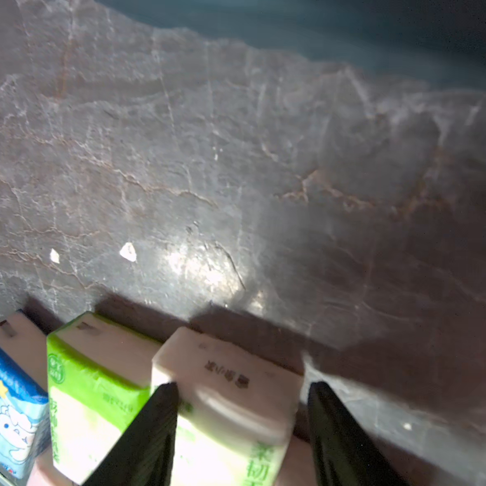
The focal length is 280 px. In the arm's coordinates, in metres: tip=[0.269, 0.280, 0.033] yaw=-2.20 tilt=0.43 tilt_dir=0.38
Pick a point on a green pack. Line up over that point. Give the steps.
Green pack: at (230, 403)
Where the gripper would land: (240, 400)
Offset right in the image ~ -0.001 m
Offset up in the image ~ 0.002 m
Image right, in the arm's axes = (cos(yaw), sin(yaw)) = (cos(-2.20), sin(-2.20)) = (-0.589, -0.808)
Image up, in the arm's axes = (-sin(yaw), cos(yaw)) = (0.808, -0.589)
Move = offset right * image right + offset up * image up = -0.001 * (-0.589, -0.808) + 0.002 * (0.808, -0.589) = (0.002, 0.000) m
Goal = tip + move = (0.269, 0.280) + (0.002, 0.000) = (0.271, 0.280) m
Length of the move = sqrt(0.002**2 + 0.000**2) = 0.002 m
Lined up to begin with (within 0.02 m)? 0.002 < 0.02, so yes
